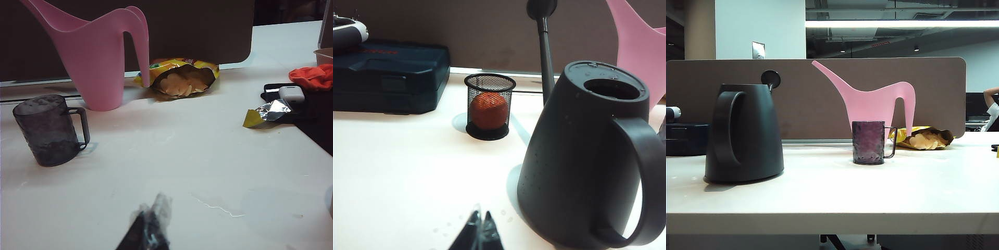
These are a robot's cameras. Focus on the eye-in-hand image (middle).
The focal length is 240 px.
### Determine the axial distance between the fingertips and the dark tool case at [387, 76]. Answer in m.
0.363 m

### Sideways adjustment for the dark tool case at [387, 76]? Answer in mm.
209 mm left

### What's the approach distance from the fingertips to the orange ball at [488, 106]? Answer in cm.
30.1 cm

